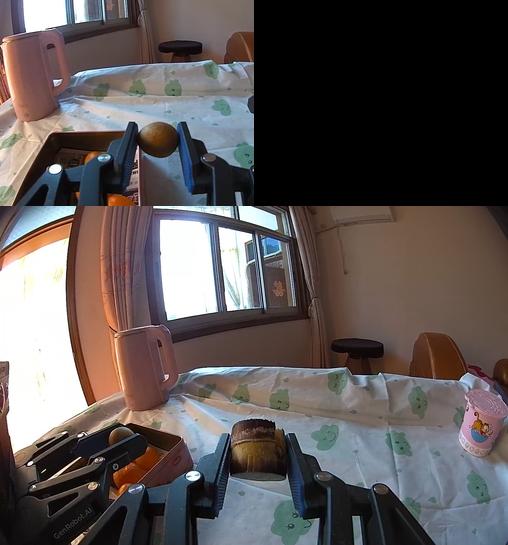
Between the surface at (103, 64) and the pink kettle at (33, 73), which is nearer the lens?
the pink kettle at (33, 73)
The surface at (133, 98) closer than the small round brown fruit at (158, 138)? Yes or no?
no
What is the true 3D distance from the surface at (206, 142) to the pink kettle at (33, 73)?
I'd say 16 inches.
The surface at (143, 30): how much farther than the surface at (206, 142)?
The surface at (143, 30) sits 76 inches further back.
Let me check the distance from the small round brown fruit at (158, 138) to the pink metal tin at (81, 137).
Estimated: 7 inches.
depth from camera for the pink metal tin at (81, 137)
10 inches from the camera.
